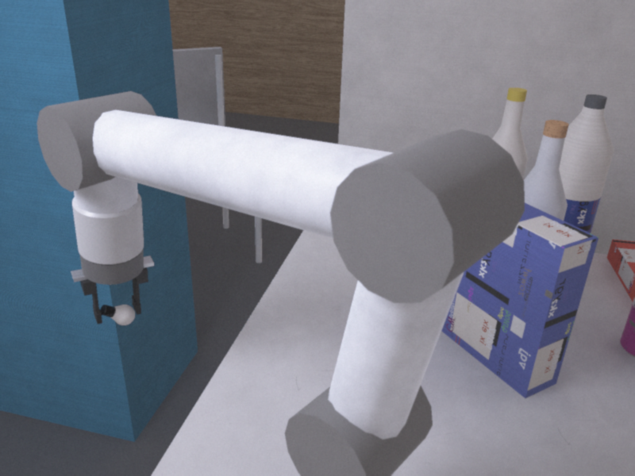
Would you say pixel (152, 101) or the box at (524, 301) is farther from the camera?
pixel (152, 101)
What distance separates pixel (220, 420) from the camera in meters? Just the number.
0.679
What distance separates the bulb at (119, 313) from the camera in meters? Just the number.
0.714
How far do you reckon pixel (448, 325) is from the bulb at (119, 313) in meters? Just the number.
0.455
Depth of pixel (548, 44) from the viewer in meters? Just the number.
1.201
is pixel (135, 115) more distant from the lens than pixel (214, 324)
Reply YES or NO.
NO
